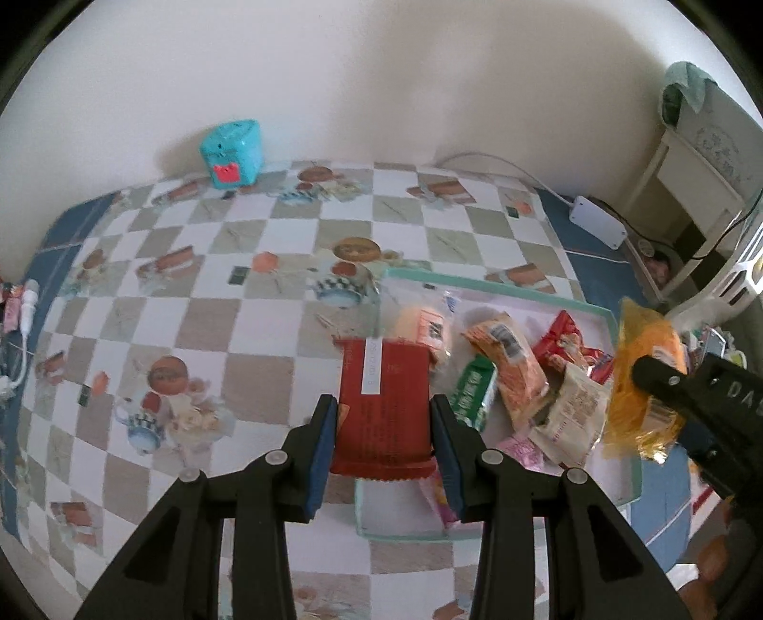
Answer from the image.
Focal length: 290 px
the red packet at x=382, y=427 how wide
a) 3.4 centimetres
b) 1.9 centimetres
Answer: a
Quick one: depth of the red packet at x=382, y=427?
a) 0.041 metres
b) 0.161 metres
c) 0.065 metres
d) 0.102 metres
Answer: d
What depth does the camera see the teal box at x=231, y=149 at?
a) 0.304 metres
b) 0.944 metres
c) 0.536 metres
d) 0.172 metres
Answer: a
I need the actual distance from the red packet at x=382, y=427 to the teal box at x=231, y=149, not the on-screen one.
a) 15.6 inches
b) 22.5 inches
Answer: a
